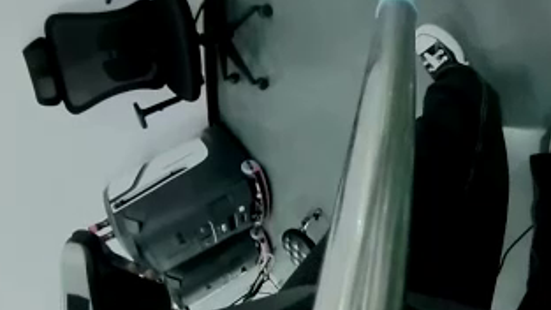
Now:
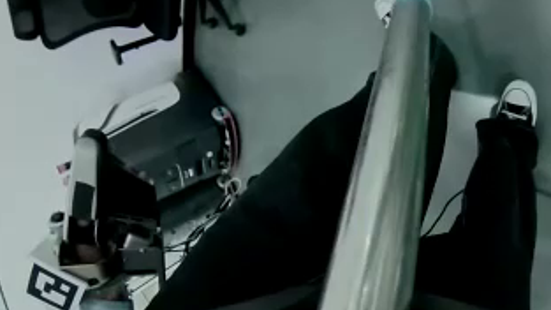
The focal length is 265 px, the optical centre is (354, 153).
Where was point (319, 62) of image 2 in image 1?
[347, 110]
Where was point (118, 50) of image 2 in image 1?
[142, 113]
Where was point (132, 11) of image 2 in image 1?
[153, 73]
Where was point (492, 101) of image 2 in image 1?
[541, 133]
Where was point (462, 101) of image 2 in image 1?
[510, 137]
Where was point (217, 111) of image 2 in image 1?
[246, 165]
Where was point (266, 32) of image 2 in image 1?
[290, 84]
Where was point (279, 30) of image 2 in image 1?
[301, 81]
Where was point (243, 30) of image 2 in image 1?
[266, 84]
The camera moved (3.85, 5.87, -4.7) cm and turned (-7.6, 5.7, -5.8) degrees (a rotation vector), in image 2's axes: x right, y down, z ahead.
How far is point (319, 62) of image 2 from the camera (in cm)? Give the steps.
Same point in image 1: (347, 110)
Lens distortion: small
Without the rotation = (347, 110) rotated by (7.6, -5.7, 5.8) degrees = (326, 71)
Parallax in y = 71 - 62 = 9 px, too small to triangulate
Depth ≈ 107.6 cm
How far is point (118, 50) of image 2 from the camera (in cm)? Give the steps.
Same point in image 1: (142, 113)
Lens distortion: too large to triangulate
Depth ≈ 98.3 cm
